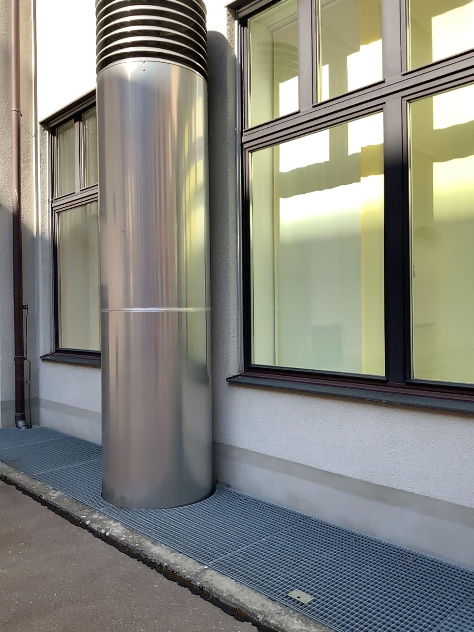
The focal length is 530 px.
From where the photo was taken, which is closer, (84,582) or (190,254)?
(84,582)

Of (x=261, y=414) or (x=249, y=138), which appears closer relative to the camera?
(x=261, y=414)

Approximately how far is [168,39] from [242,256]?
1.57m

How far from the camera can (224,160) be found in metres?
4.07

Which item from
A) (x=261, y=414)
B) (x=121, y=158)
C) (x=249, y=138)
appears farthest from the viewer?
(x=249, y=138)

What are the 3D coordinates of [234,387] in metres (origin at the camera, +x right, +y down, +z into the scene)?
(-0.03, 0.55, 3.96)

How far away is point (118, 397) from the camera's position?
11.5 feet

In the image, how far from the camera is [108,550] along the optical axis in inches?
117

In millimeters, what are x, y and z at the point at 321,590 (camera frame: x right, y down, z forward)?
(385, 1280, 2455)

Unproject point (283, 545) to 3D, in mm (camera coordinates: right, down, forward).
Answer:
(255, 1284, 2936)

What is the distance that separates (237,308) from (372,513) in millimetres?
1732

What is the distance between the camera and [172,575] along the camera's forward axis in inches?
105

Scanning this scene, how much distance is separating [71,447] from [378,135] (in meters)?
3.73

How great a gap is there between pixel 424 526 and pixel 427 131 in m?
2.35

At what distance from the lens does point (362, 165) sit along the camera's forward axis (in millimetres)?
3750

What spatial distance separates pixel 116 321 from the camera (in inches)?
138

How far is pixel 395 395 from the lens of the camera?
10.0ft

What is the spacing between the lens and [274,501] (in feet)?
11.9

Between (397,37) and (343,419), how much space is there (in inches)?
97.2

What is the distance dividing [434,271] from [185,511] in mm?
2247

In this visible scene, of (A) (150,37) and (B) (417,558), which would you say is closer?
(B) (417,558)

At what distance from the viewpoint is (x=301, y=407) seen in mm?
3508

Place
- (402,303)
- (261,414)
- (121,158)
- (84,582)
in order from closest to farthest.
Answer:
(84,582), (402,303), (121,158), (261,414)
